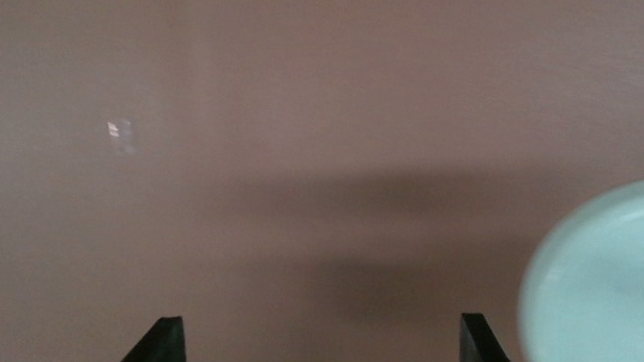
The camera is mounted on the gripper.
In image terms, is the green plate at pixel (639, 297) left of the end effector? (yes/no) -> no
